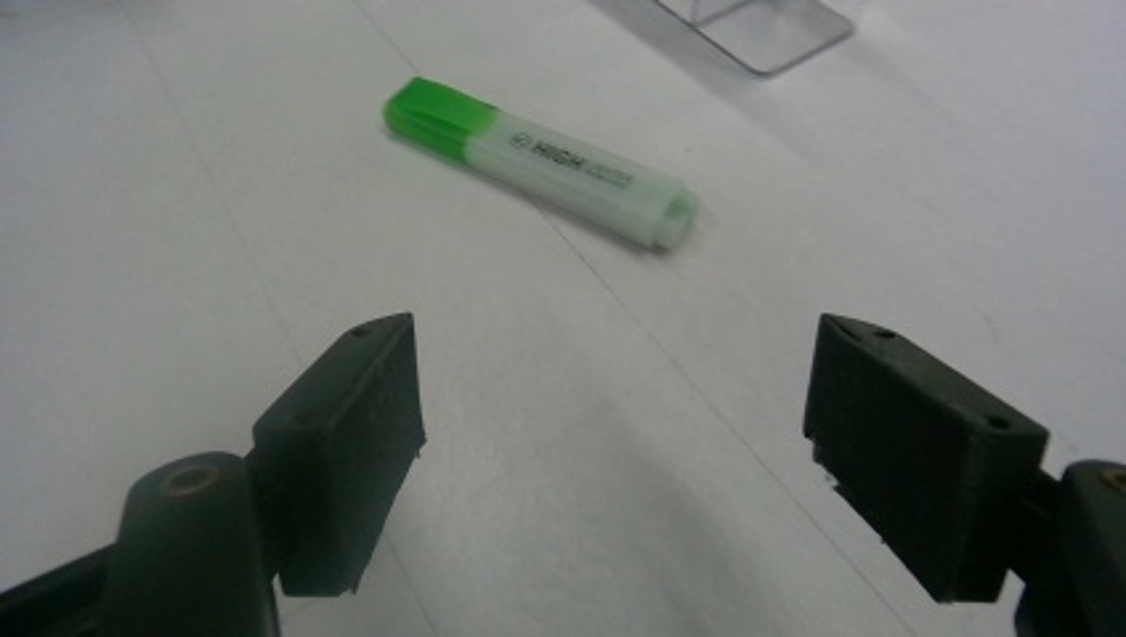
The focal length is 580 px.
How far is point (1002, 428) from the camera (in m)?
0.066
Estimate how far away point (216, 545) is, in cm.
5.5
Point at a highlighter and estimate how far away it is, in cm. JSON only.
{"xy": [628, 197], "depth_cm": 18.5}
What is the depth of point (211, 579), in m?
0.051
